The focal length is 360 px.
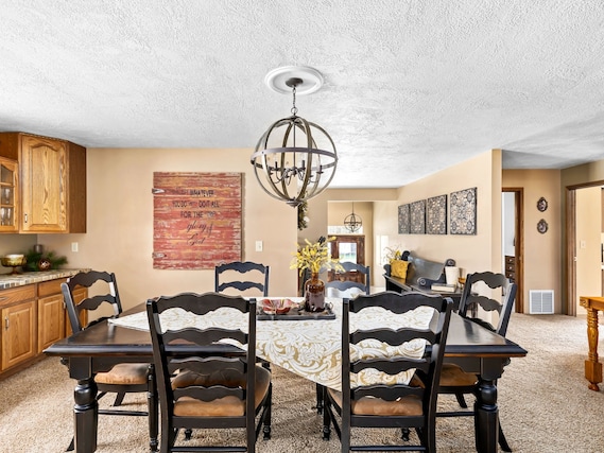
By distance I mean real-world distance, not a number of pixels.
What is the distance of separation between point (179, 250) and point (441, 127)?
9.80ft

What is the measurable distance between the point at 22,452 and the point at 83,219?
2.50 metres

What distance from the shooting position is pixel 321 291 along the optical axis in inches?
89.1

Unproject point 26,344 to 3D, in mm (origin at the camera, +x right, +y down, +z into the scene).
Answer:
(-2500, 1068, 3182)

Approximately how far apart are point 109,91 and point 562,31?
8.64 ft

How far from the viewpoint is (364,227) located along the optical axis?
1070 centimetres

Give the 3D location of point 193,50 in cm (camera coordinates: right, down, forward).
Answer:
(-57, -93, 187)

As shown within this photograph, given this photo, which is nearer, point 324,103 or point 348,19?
point 348,19

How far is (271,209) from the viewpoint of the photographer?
13.3 ft

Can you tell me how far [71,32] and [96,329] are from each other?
4.99 feet

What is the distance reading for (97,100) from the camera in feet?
8.39

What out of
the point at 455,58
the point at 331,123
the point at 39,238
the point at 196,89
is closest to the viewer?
the point at 455,58

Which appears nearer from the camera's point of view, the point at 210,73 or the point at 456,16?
the point at 456,16

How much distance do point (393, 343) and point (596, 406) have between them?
2.27 m

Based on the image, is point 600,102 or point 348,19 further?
point 600,102

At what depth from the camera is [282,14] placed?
1.57m

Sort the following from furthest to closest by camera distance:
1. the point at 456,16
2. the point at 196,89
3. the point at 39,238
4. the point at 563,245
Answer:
the point at 563,245 → the point at 39,238 → the point at 196,89 → the point at 456,16

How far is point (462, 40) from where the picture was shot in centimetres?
178

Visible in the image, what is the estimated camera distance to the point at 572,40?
70.0 inches

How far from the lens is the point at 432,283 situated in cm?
485

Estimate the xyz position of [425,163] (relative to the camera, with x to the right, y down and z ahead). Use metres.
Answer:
(1.72, -0.88, 5.00)

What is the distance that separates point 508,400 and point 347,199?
5642 millimetres

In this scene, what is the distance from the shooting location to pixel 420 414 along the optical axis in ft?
5.46
